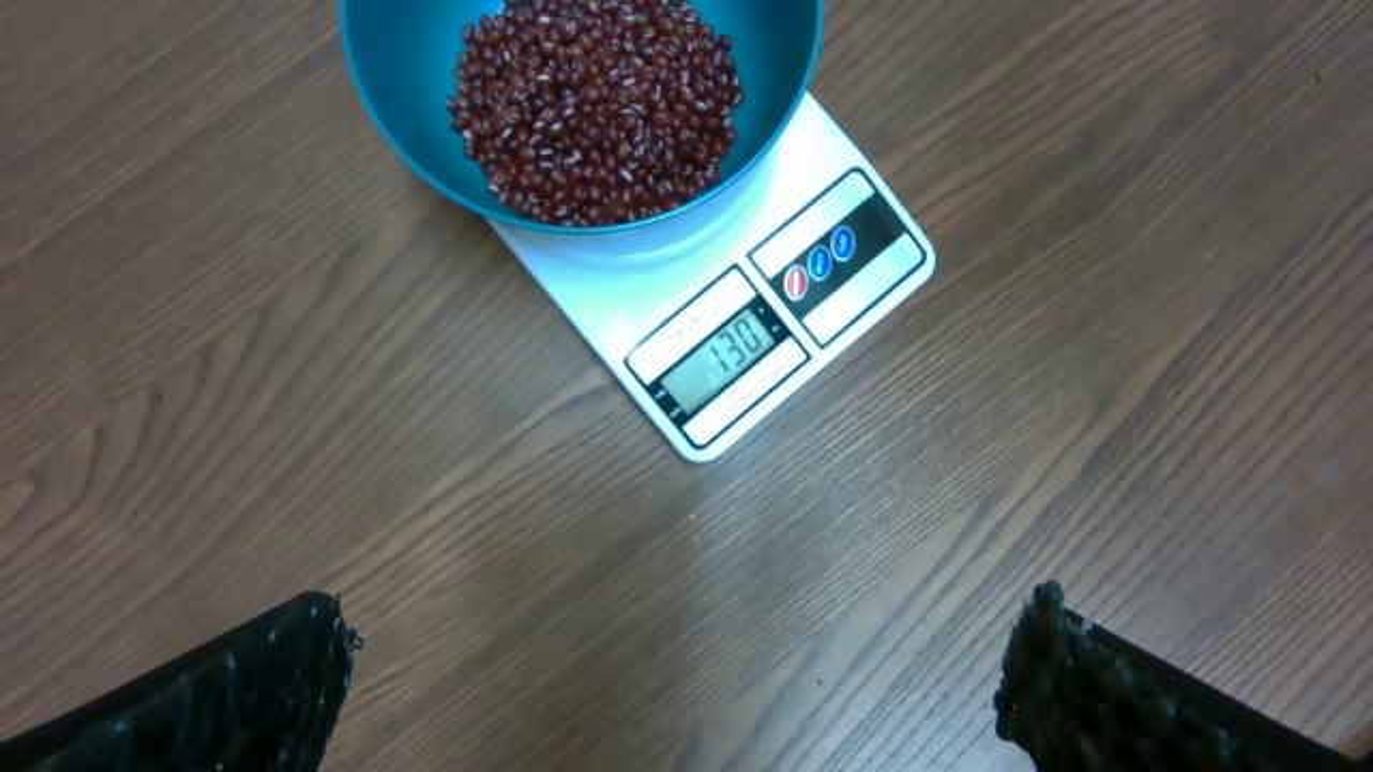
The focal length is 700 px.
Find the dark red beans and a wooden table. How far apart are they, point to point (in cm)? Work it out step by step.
Dark red beans: at (597, 104), depth ~ 28.0 cm
Wooden table: at (1116, 322), depth ~ 34.1 cm
Gap in the image plane ~ 26.1 cm
Depth gap = 34.1 - 28.0 = 6.1 cm
Total distance = sqrt(gap in the image plane**2 + depth gap**2) = sqrt(26.1**2 + 6.1**2) = 26.8 cm
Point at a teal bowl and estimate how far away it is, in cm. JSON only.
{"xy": [408, 108], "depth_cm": 26.2}
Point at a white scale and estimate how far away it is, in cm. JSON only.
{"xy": [623, 290], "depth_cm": 31.0}
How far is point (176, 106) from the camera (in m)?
0.336
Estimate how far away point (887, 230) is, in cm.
32.2
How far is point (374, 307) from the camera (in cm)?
33.0
